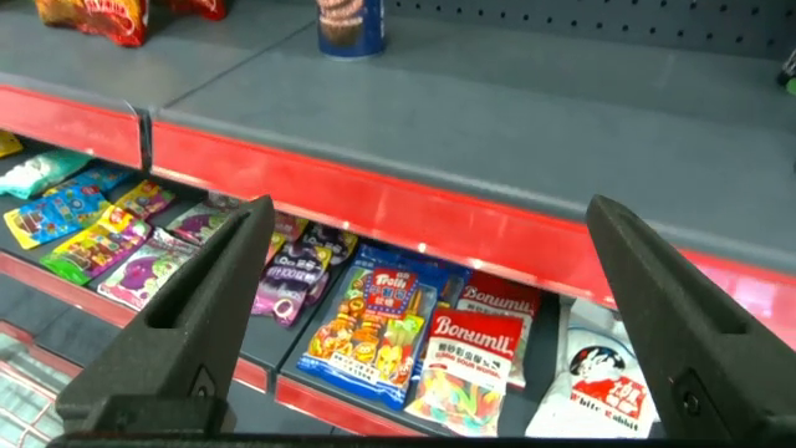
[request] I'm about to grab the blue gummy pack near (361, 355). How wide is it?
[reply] 14.9 centimetres
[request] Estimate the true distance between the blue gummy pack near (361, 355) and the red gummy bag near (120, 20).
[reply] 48.0 centimetres
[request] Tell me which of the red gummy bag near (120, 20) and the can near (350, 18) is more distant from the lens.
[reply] the red gummy bag
